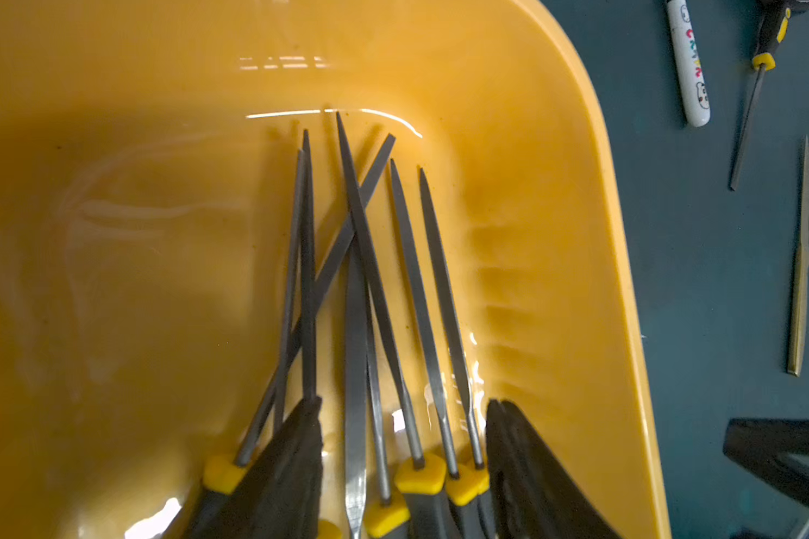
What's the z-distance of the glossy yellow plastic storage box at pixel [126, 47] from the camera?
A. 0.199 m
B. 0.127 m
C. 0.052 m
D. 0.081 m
D

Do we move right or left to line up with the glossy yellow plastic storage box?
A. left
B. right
A

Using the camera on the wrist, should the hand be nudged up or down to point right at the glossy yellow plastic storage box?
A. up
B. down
A

